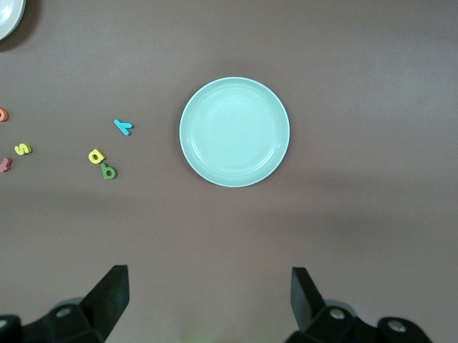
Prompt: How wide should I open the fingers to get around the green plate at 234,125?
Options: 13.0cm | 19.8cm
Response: 19.8cm

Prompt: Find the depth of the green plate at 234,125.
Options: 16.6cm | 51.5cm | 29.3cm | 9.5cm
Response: 51.5cm

